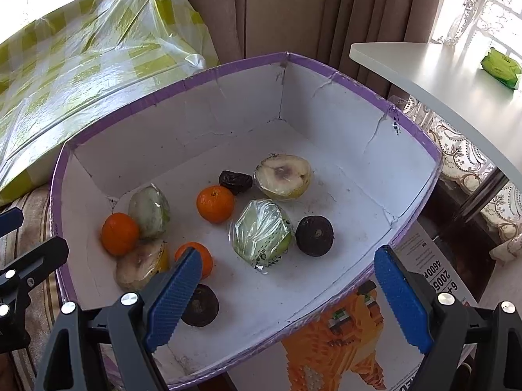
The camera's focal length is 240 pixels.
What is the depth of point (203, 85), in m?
0.251
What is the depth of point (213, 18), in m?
0.394
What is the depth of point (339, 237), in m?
0.261
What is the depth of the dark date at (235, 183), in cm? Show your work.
Real span ≈ 3.8 cm
Endpoints: (218, 180), (252, 186)
Span in the image = sqrt((252 - 218)^2 + (186 - 180)^2) = 35 px
Distance = focal length * real span / span in the image = 240 * 3.8 / 35 = 26.1 cm
